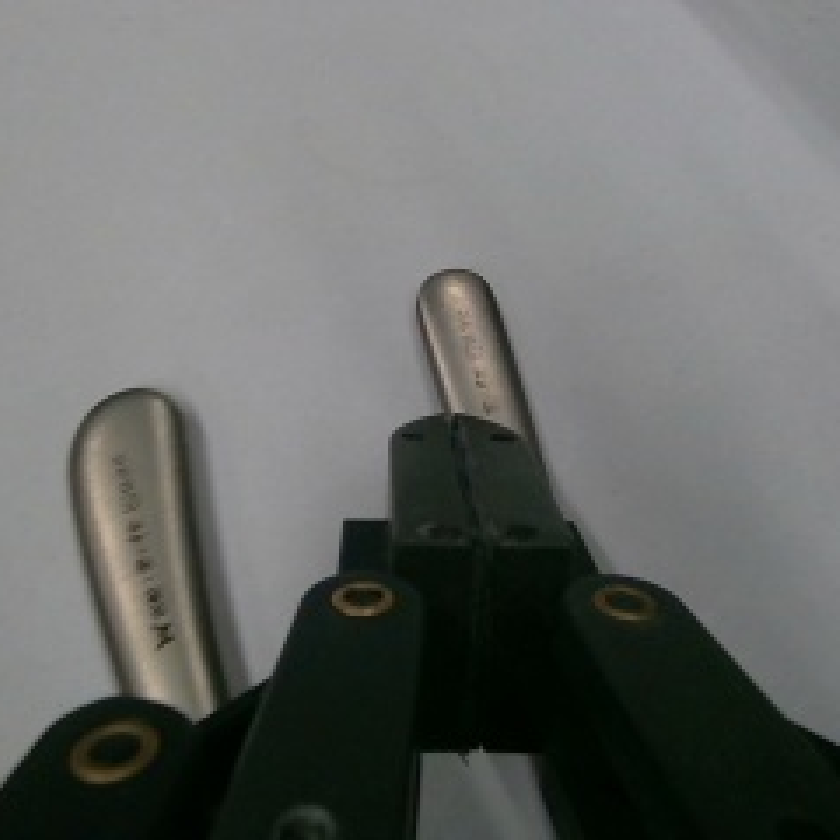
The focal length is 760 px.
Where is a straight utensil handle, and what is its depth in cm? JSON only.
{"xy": [131, 463], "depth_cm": 11.0}
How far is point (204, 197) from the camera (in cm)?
13.5
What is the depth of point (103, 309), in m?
0.127
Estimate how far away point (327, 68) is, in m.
0.146
